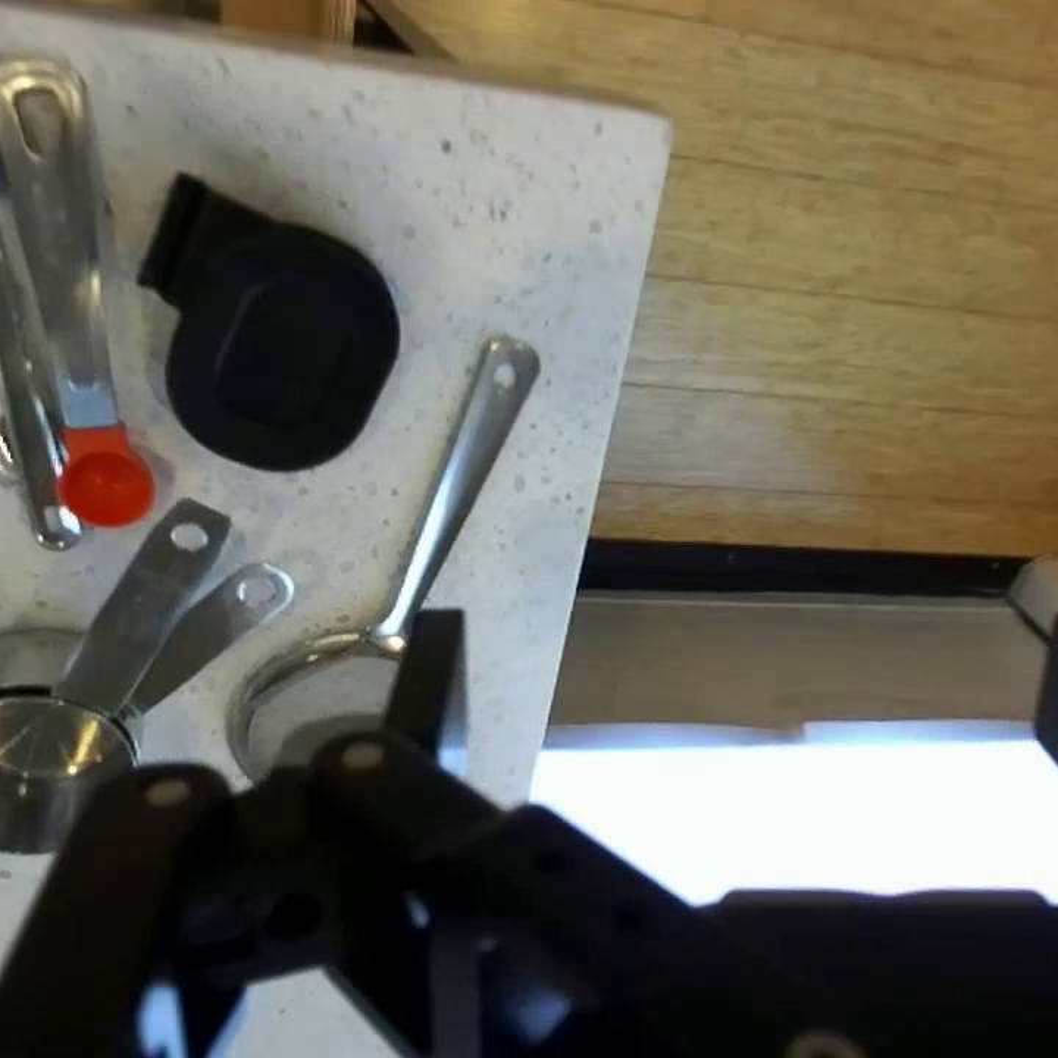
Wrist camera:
Q1. Teleop here, how wide is the black lid so I can set the jaws, in meters? Answer in a sentence.
A1. It measures about 0.058 m.

Q2. Let me check the distance from the measuring cup @ (25, 772) to the black lid @ (282, 347). Use meters. Answer in a sentence.
A2. I get 0.141 m.

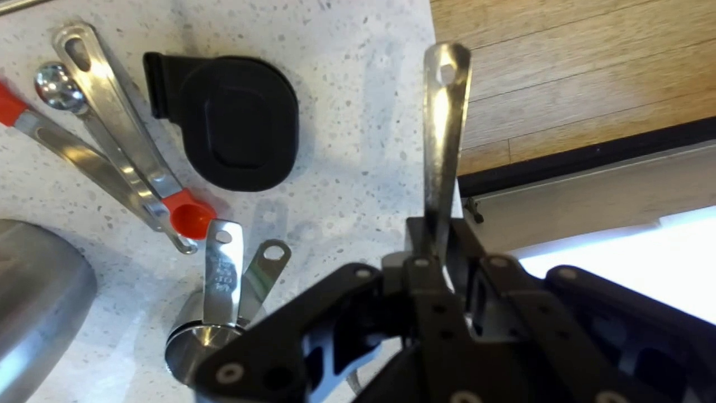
Q3. Teleop here, how wide is the black disc so I can set the jaws, in meters? Answer in a sentence.
A3. It measures about 0.058 m.

